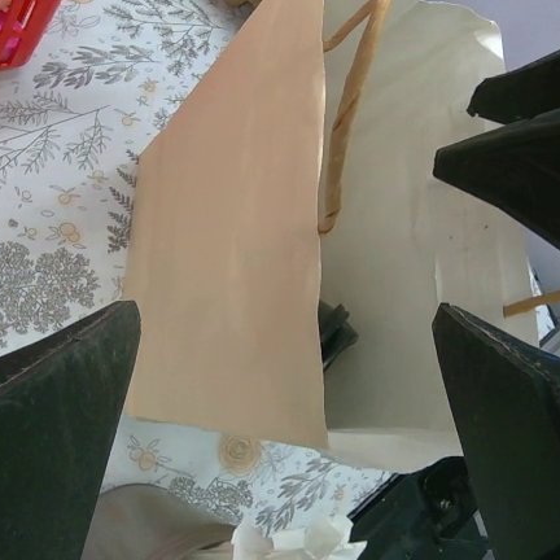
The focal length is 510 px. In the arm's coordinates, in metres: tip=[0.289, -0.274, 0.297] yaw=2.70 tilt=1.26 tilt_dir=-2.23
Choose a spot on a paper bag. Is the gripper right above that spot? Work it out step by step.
Paper bag: at (222, 275)
Going straight down, the gripper lands at: (79, 377)
Gap right in the image: about 0.018 m
Gap up in the image: about 0.034 m
Image right, in the arm's axes = (cos(yaw), sin(yaw)) = (cos(2.70), sin(2.70)) = (-0.904, 0.427)
Image up, in the arm's axes = (-sin(yaw), cos(yaw)) = (-0.427, -0.904)
Move = gap right * image right + gap up * image up = 0.018 * (-0.904, 0.427) + 0.034 * (-0.427, -0.904) = (-0.031, -0.023) m
Target = tip + move = (0.289, -0.274) + (-0.031, -0.023) = (0.258, -0.297) m
Length of the move = sqrt((-0.031)^2 + (-0.023)^2) = 0.039 m
Lined up (within 0.02 m)? 0.039 >= 0.02, so no
